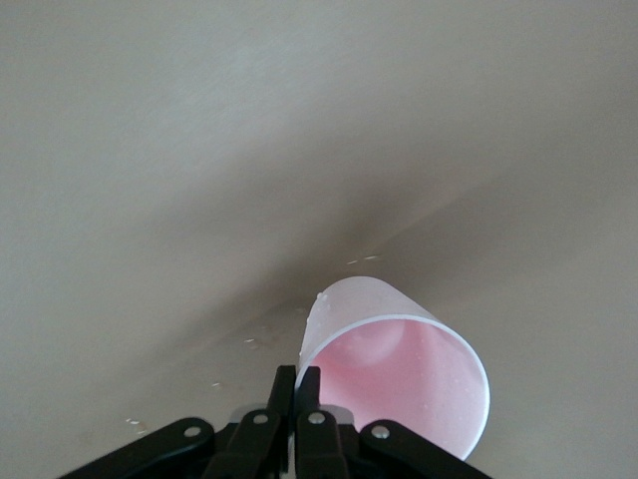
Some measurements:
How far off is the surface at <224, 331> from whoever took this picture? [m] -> roughly 0.25 meters
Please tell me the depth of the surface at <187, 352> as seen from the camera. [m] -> roughly 0.25 meters
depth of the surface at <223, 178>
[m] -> roughly 0.23 meters
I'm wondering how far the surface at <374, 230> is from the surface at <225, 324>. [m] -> roughly 0.11 meters
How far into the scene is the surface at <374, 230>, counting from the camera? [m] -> roughly 0.24 meters
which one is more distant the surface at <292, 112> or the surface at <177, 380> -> the surface at <177, 380>
